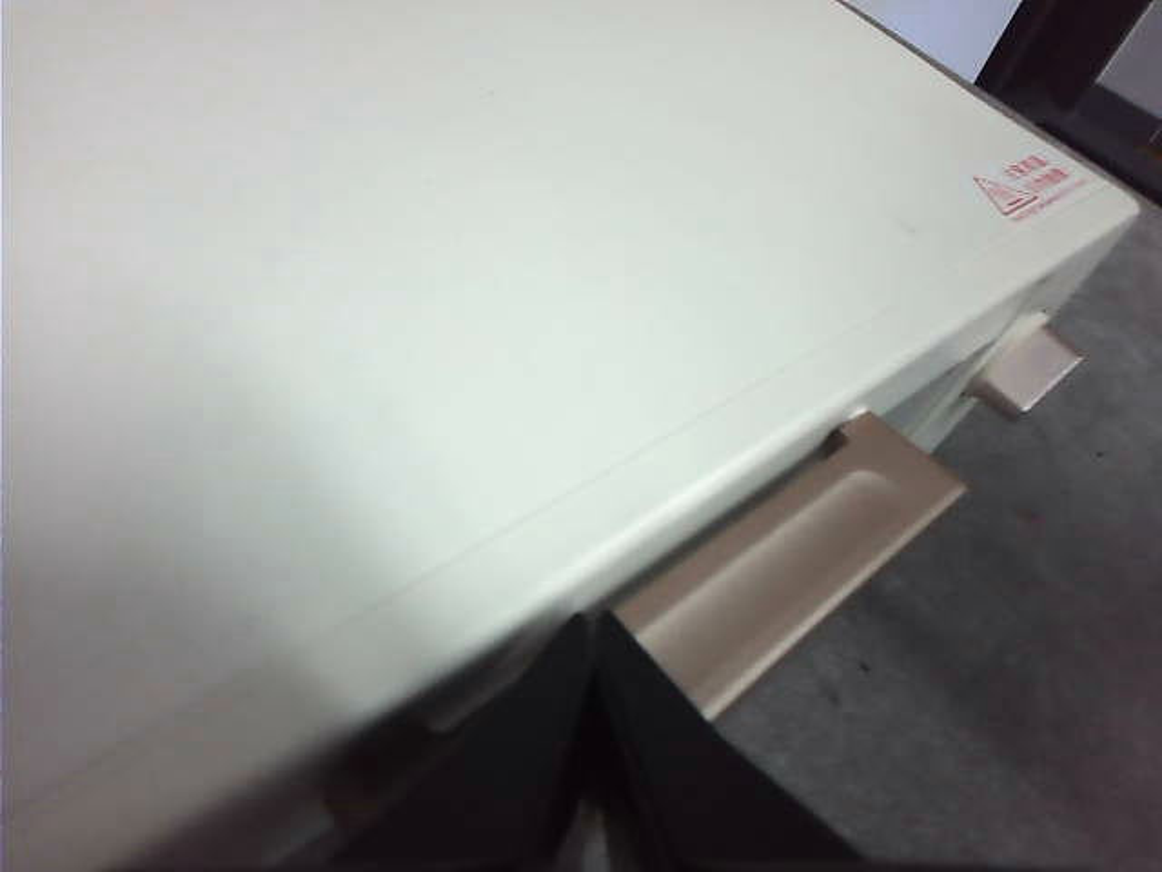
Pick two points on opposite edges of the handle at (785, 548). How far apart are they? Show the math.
Real span ≈ 2.1 cm
Edge pixels: (758, 517), (837, 605)
Apparent span = √((837 − 758)² + (605 − 517)²) = 118 px
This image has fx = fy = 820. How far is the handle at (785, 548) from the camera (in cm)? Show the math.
Depth = focal length × real span ÷ apparent span = 820 × 2.1 ÷ 118 = 14.6 cm
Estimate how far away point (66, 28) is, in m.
0.183
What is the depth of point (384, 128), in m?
0.184
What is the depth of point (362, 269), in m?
0.155
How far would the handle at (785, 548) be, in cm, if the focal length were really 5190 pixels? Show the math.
Depth = focal length × real span ÷ apparent span = 5190 × 2.1 ÷ 118 = 92.4 cm
